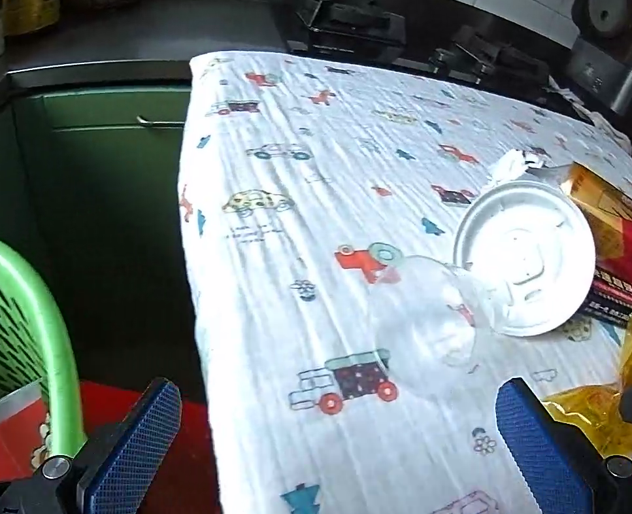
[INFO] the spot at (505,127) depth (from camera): 49.8 cm
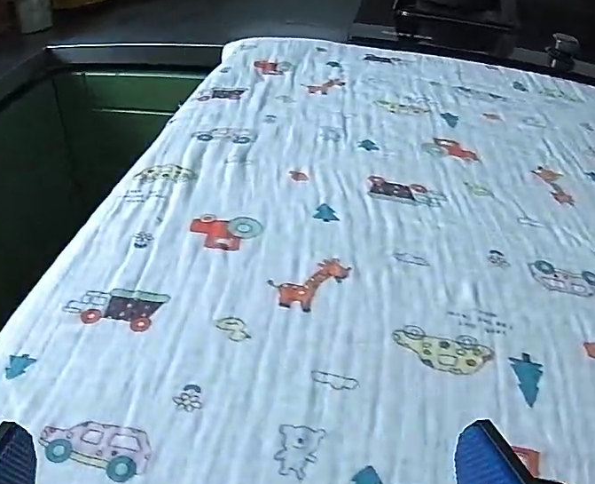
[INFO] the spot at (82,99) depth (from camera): 77.8 cm
